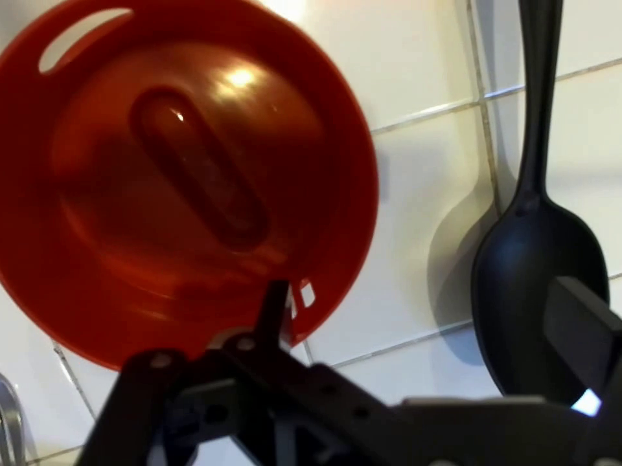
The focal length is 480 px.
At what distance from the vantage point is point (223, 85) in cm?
20.0

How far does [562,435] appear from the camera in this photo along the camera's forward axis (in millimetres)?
84

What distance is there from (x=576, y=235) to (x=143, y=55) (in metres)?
0.206

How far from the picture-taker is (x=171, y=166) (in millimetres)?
208

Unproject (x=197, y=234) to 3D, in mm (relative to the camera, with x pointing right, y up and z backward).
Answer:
(-51, -1, -218)

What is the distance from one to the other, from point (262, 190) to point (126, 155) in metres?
0.058

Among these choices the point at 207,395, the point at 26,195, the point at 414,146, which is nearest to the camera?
the point at 207,395

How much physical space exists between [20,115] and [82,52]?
0.033 m

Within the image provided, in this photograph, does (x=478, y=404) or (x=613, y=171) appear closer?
(x=478, y=404)

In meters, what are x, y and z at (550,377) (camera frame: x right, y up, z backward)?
(0.117, -0.070, -0.226)

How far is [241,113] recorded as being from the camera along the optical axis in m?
0.204

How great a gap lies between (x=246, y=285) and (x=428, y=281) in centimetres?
9.1

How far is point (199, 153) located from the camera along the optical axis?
20.7 cm

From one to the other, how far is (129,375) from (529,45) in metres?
0.178

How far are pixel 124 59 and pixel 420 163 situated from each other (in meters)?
0.133

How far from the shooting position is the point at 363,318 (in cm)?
24.2

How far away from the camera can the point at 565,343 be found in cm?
14.3

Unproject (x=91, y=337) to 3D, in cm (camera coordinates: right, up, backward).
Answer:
(-8.6, -4.1, -19.1)

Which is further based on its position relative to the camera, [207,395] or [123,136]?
[123,136]

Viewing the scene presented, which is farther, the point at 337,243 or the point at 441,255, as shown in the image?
the point at 441,255

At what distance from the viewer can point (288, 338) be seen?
0.145m

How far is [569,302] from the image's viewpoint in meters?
0.140

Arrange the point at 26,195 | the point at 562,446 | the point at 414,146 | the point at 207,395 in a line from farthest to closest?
1. the point at 414,146
2. the point at 26,195
3. the point at 207,395
4. the point at 562,446
